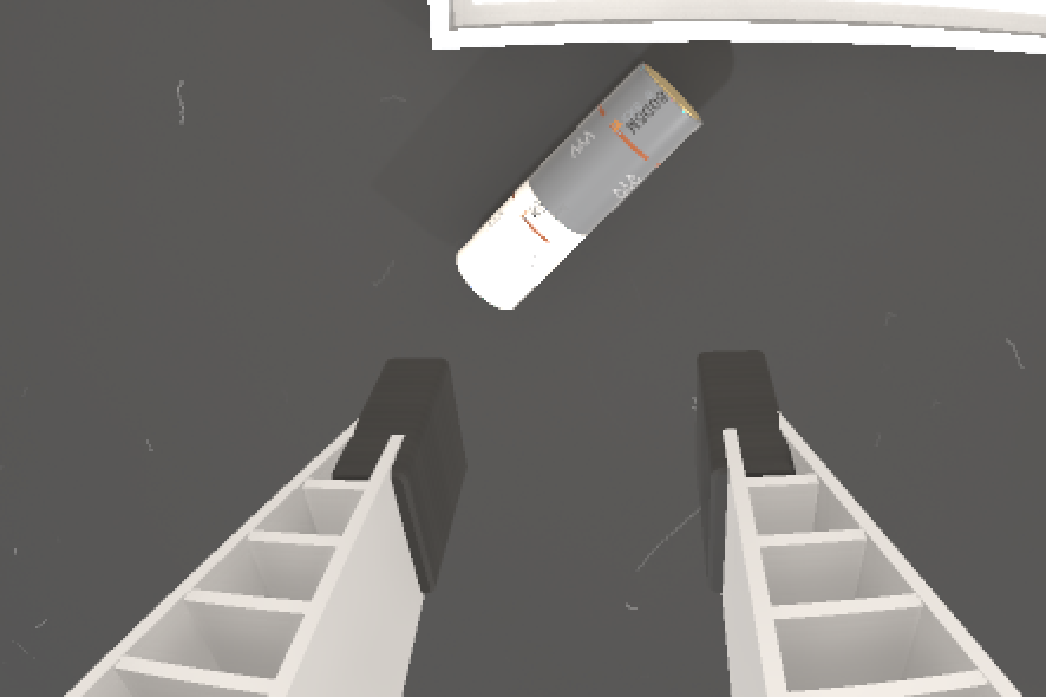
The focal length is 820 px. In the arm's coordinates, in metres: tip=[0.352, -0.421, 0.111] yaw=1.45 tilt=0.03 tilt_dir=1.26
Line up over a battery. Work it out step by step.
Battery: at (577, 187)
Going straight down, the gripper lands at: (588, 183)
Gap right in the image ~ -0.003 m
Gap up in the image ~ 0.000 m
Image right, in the arm's axes = (cos(yaw), sin(yaw)) = (cos(1.45), sin(1.45)) = (0.121, 0.993)
Image up, in the arm's axes = (-sin(yaw), cos(yaw)) = (-0.993, 0.121)
Move = gap right * image right + gap up * image up = -0.003 * (0.121, 0.993) + 0.000 * (-0.993, 0.121) = (0.000, -0.003) m
New position = tip + move = (0.352, -0.421) + (0.000, -0.003) = (0.352, -0.424) m
Distance to move = sqrt(0.000**2 + (-0.003)**2) = 0.003 m
Lined up already (within 0.02 m)? 0.003 < 0.02, so yes
